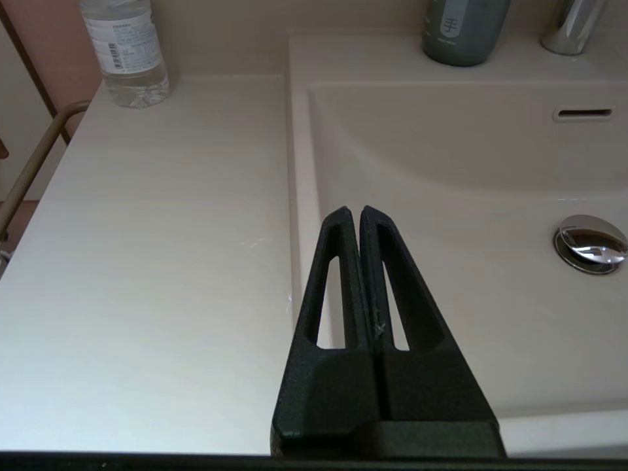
[request] which is nearer, the point at (140, 117) or the point at (251, 224)
Tell me briefly.
[reply] the point at (251, 224)
[request] camera to the point at (137, 199) distance pls
Tell me briefly.
[reply] Somewhere near 36.9 cm.
[request] How far does the camera sit from the point at (418, 36)? Tell me briefly.
[reply] It's about 48.1 cm away.
[request] What's the camera's distance to the point at (313, 90)? Tell me briefly.
[reply] Somewhere near 40.5 cm.
[request] what depth is the point at (611, 326) at
Tell me briefly.
[reply] Its depth is about 36.2 cm.
